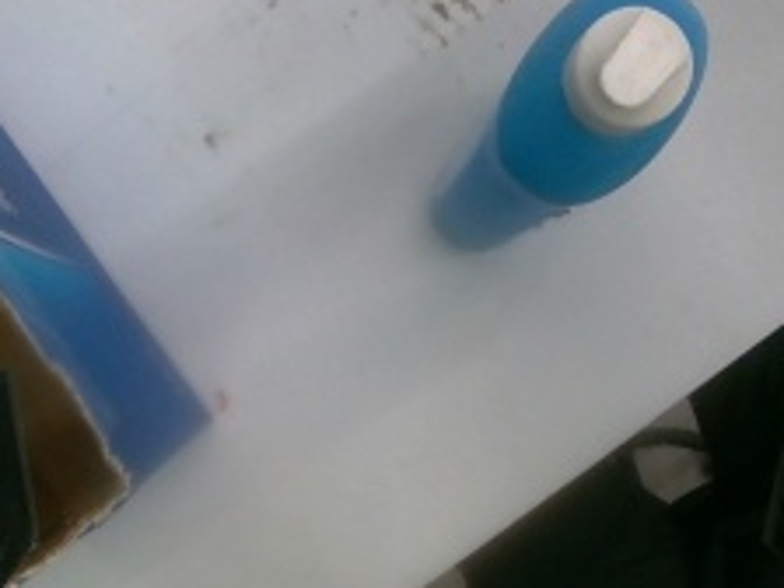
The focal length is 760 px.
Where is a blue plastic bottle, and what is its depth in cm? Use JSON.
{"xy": [603, 89], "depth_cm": 20.2}
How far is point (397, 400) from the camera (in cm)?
40.3
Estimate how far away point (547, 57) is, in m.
0.225
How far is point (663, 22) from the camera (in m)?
0.205
